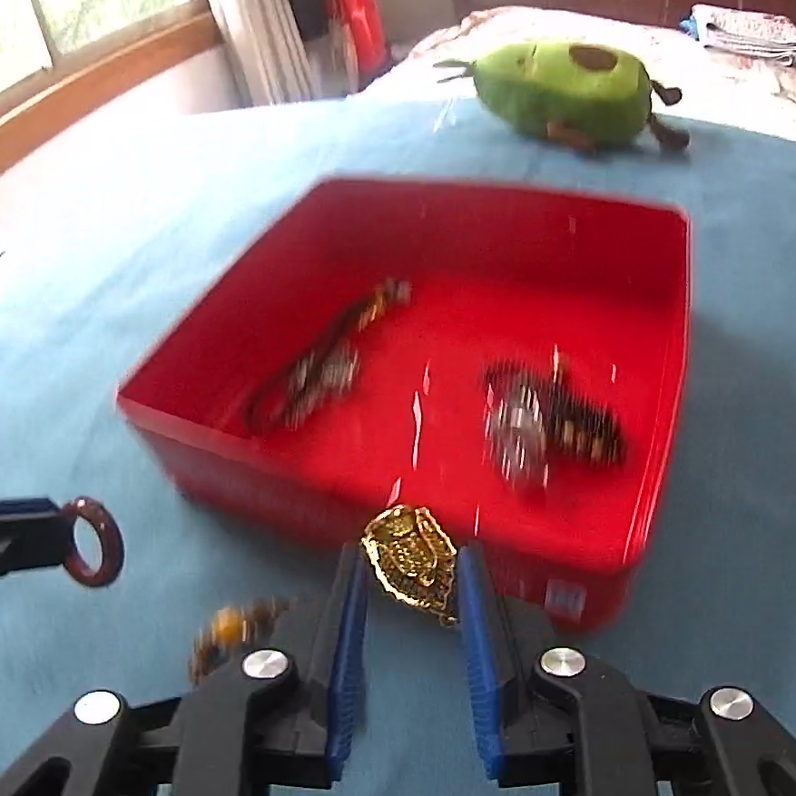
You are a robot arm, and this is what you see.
Does a band rising from the image's bottom edge touch the gold pendant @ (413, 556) before it touches the green plush toy?
Answer:
yes
Viewing this photo the right way up, on which side of the green plush toy does the gold pendant appear: left or right?
Answer:
left
If this photo were printed on clear film and viewed from the front, would the green plush toy be on the right or left of the gold pendant?
Answer:
right
